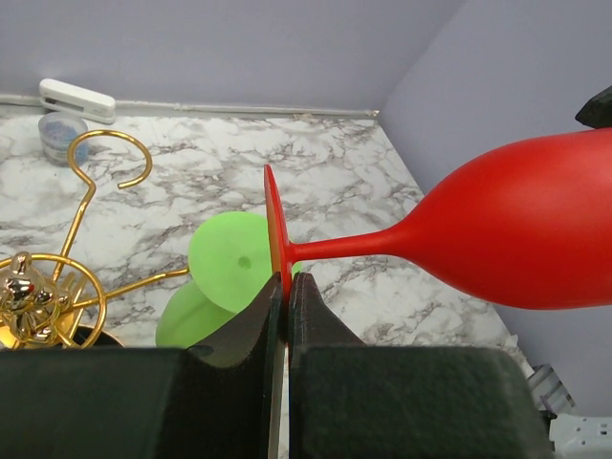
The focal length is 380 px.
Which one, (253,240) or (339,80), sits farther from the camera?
(339,80)

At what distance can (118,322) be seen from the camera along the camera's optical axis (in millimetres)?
472

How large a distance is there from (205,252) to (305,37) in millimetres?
623

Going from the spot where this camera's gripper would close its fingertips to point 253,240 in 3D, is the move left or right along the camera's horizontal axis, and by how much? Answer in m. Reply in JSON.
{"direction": "left", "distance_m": 0.031}

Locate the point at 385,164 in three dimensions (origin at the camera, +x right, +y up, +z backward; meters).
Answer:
(0.187, 0.171, -0.919)

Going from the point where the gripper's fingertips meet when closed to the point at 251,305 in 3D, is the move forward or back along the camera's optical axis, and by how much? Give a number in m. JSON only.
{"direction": "back", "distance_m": 0.043}

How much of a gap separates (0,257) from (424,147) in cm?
87.4

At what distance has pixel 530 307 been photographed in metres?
0.16

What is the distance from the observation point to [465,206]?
15.1cm

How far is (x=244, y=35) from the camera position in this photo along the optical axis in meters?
0.66

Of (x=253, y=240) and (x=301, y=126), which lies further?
(x=301, y=126)

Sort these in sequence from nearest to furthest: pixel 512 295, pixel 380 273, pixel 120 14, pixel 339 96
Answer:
1. pixel 512 295
2. pixel 120 14
3. pixel 380 273
4. pixel 339 96

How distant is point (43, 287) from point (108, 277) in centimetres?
36.0

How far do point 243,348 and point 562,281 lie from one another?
0.425ft

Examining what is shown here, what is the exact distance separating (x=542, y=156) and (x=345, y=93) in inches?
32.79

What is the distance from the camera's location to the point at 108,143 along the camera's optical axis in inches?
23.52

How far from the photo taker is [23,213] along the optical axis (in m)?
0.49

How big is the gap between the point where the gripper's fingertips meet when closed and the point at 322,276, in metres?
0.51

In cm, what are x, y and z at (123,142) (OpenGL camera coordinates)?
(-30.6, 15.2, -61.3)

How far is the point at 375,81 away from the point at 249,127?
0.37 m

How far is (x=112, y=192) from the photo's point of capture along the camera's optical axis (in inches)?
21.97

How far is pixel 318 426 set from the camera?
29 mm

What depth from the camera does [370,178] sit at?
0.86 metres

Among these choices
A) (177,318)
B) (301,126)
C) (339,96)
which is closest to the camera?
(177,318)

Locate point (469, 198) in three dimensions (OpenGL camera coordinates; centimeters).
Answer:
(6.4, 1.5, -15.1)

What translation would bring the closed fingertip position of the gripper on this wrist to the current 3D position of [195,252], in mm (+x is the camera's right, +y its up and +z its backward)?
(-63, 7, -83)
